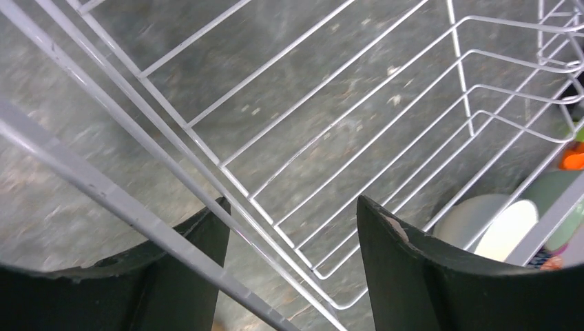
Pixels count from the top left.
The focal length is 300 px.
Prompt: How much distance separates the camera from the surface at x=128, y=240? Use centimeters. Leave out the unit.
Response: 17.8

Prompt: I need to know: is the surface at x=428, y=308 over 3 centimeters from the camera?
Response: yes

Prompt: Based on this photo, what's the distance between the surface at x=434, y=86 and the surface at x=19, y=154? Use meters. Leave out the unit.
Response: 0.287

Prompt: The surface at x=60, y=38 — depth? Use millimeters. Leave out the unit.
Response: 132

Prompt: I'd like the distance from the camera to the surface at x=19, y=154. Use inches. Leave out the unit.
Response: 5.5

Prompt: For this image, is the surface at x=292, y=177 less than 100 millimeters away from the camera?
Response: no

